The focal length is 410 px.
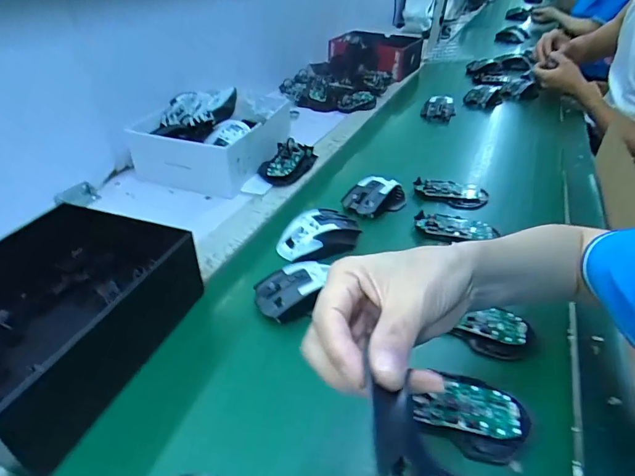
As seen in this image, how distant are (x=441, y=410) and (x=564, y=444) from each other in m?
0.106

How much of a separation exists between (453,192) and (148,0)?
0.769m

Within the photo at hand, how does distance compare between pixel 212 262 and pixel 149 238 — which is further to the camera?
pixel 212 262

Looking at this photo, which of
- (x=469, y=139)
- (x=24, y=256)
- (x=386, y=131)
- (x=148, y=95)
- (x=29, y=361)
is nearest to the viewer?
(x=29, y=361)

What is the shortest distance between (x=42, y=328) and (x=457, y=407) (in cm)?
42.2

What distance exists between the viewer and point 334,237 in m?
0.536

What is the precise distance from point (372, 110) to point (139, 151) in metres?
0.544

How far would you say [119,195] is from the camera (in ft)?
2.214

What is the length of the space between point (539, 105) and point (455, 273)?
0.961 metres

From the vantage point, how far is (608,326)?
0.439m

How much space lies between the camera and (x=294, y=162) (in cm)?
71.1

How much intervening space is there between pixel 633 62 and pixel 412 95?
0.503 m

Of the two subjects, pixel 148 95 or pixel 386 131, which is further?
pixel 148 95

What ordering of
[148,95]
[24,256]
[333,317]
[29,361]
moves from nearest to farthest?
[333,317], [29,361], [24,256], [148,95]

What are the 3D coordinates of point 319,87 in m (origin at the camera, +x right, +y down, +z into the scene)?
(0.005, -0.372, 1.020)

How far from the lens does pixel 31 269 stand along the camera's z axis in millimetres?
464

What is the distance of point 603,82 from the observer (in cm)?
145.3

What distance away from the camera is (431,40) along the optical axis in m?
1.362

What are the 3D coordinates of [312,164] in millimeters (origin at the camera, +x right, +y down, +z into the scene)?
(-9, -132, 746)

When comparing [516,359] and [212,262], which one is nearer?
[516,359]

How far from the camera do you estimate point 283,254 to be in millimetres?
536

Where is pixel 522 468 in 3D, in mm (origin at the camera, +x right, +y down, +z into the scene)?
(163, 183, 328)

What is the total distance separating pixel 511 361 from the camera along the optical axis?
41.2 cm
